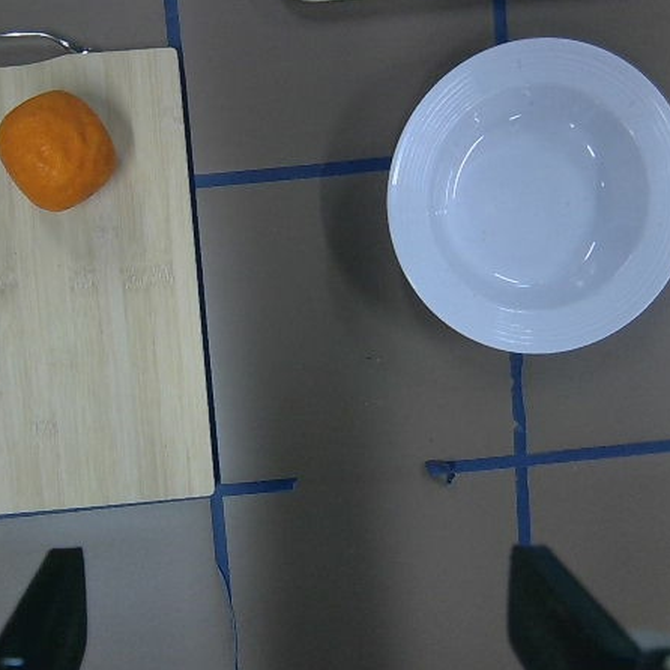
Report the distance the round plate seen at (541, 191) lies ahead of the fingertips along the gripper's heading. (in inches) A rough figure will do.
15 in forward.
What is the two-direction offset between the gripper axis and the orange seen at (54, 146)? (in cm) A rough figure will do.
The in-plane displacement from the gripper axis to the orange seen at (54, 146) amounts to 13 cm to the left and 13 cm up.
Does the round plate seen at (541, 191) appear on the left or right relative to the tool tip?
The answer is right.
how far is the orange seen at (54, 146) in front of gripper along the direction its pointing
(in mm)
Approx. 286 mm.
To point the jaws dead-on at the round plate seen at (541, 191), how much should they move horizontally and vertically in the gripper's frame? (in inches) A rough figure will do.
The in-plane displacement from the gripper axis to the round plate seen at (541, 191) amounts to 8 in to the right and 4 in up.
